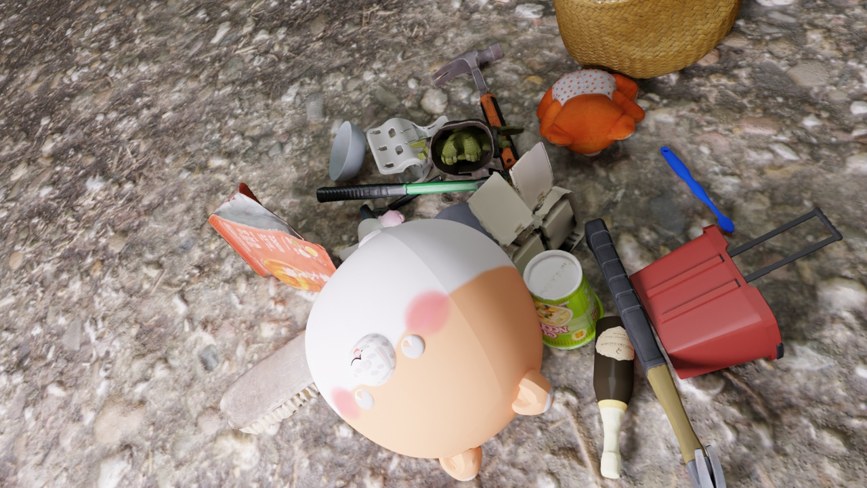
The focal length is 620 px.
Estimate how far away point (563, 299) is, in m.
0.727
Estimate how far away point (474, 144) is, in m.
0.898
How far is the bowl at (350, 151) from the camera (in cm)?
108.8
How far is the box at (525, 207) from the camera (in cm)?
81.1
